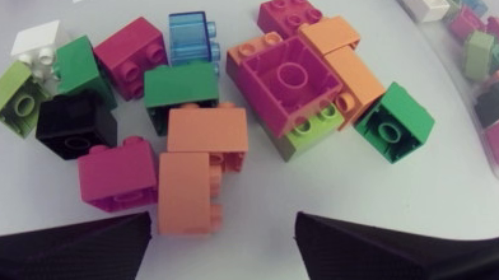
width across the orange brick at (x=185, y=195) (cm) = 1.9
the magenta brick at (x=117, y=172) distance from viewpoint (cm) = 10.7
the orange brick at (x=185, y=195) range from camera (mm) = 105
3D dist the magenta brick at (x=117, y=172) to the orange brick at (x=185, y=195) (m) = 0.028
